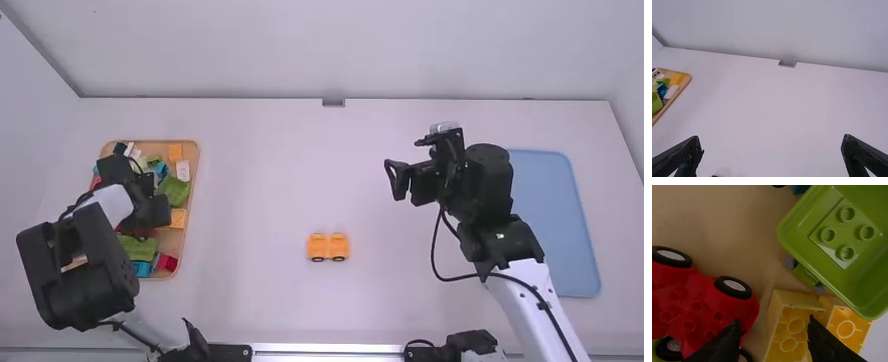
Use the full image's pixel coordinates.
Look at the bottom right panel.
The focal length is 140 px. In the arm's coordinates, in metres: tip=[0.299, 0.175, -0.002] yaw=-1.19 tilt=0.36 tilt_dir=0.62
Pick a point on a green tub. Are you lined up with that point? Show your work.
Green tub: pixel (799, 229)
Spot straight below the gripper: (773, 327)
Offset right in the image ≈ 0.015 m
Offset up in the image ≈ 0.063 m
Image right, in the arm's axes = (cos(yaw), sin(yaw)) = (cos(-1.19), sin(-1.19)) = (0.372, -0.928)
Image up, in the arm's axes = (-sin(yaw), cos(yaw)) = (0.928, 0.372)
Move = offset right × image right + offset up × image up = 0.015 × (0.372, -0.928) + 0.063 × (0.928, 0.372) = (0.064, 0.010) m
Goal = tip + move = (0.299, 0.175) + (0.064, 0.010) = (0.363, 0.185) m
Length of the move = √(0.064² + 0.010²) = 0.065 m
Lined up (within 0.02 m)? 0.065 ≥ 0.02, so no
